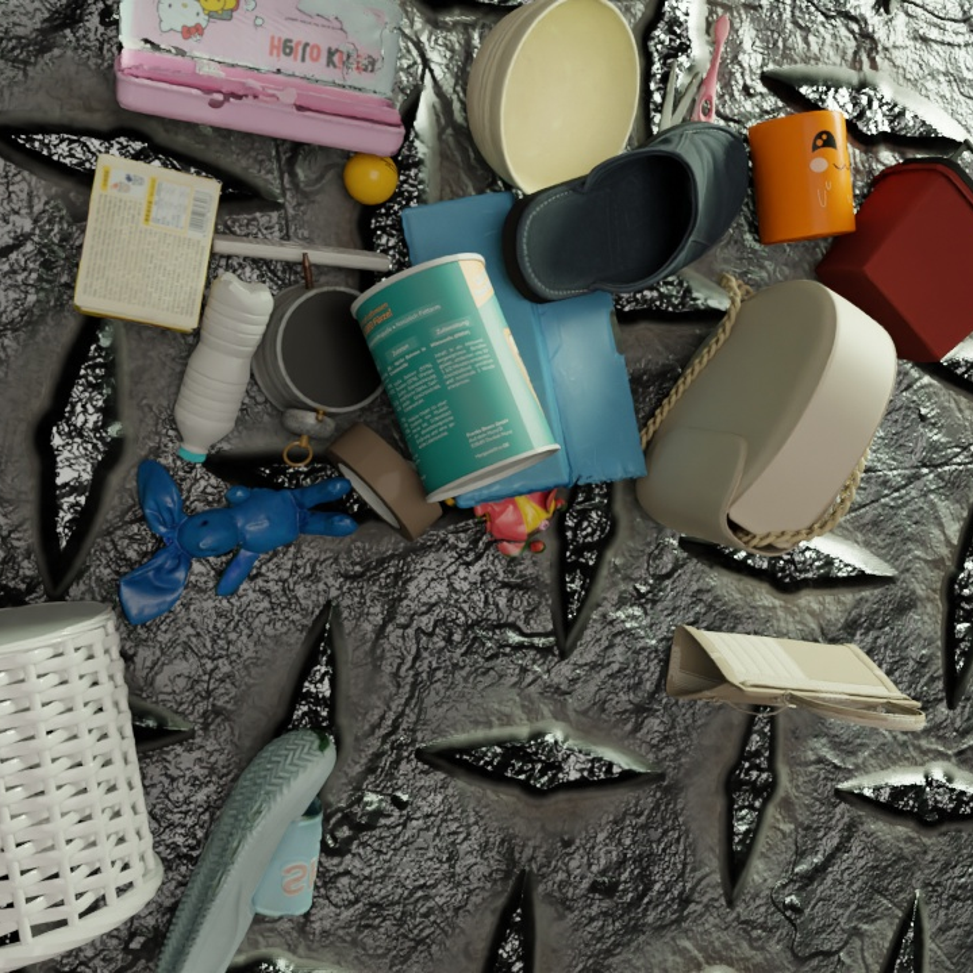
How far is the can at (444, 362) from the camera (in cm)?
86.1
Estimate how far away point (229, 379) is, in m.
0.859
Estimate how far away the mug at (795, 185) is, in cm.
103.8
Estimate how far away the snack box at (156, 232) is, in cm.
86.1
